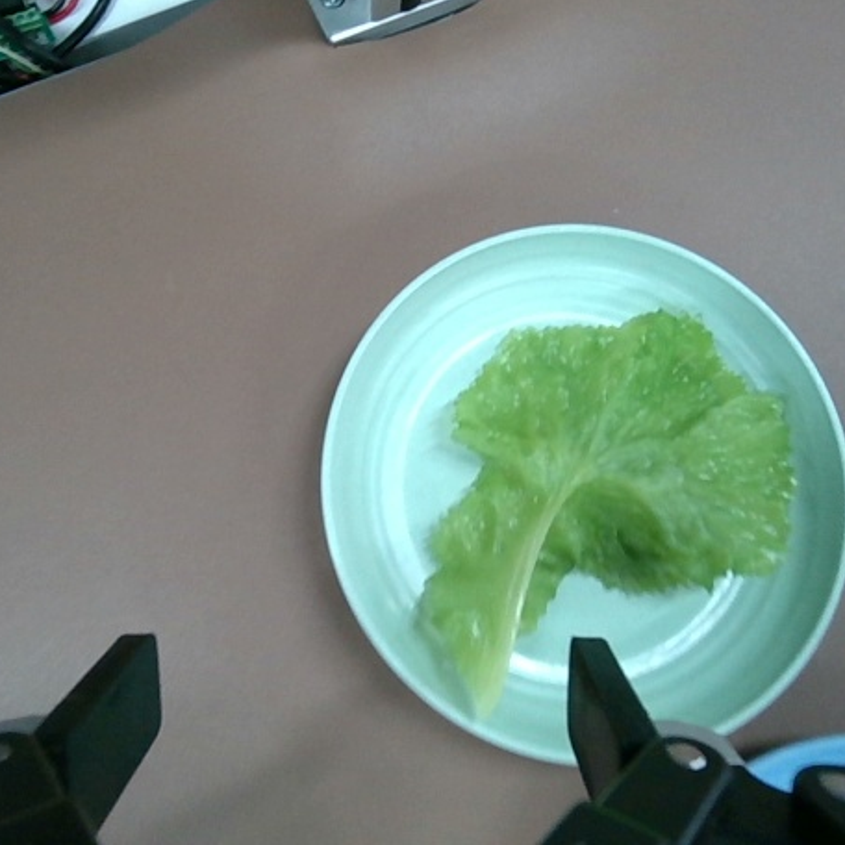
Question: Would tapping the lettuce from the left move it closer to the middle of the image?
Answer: no

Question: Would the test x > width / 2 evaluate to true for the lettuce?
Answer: yes

